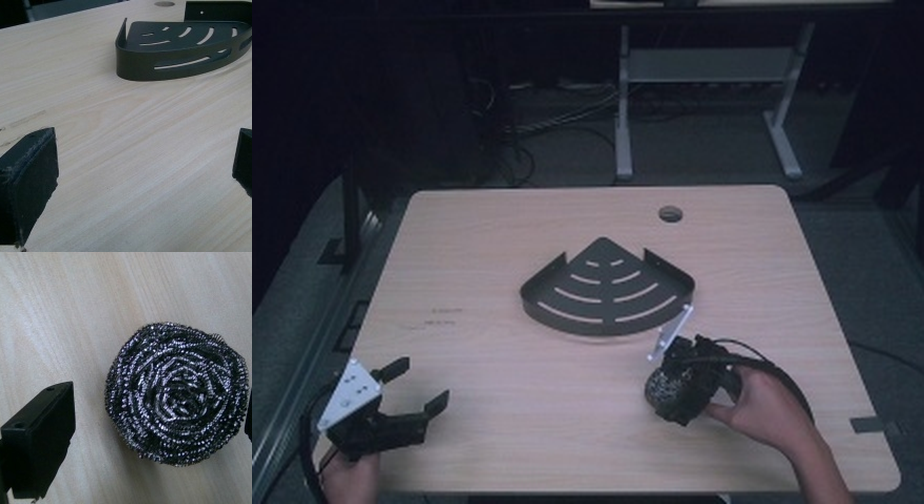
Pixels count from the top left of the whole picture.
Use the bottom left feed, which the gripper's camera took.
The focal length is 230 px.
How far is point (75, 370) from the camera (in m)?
0.126
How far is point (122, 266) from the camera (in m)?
0.127
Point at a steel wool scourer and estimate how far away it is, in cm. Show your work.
Location: (177, 393)
Opposite edges: (107, 376), (246, 413)
Span in the image = √((246 - 107)² + (413 - 376)²) = 144 px
Real span ≈ 5.8 cm
Depth = focal length · real span / span in the image = 230 · 5.8 / 144 = 9.3 cm
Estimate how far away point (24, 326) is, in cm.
12.7
